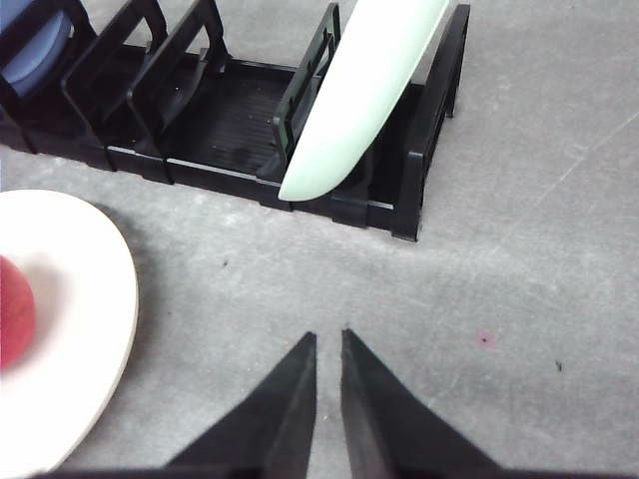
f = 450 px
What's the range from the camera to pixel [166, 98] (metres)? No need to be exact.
0.32 metres.
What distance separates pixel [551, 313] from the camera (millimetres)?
244 millimetres.
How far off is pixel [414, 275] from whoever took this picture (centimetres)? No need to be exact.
26 centimetres.
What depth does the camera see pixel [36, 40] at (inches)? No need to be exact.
13 inches.
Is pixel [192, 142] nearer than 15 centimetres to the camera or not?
Nope.
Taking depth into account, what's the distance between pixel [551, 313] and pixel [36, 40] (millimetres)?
397 millimetres.
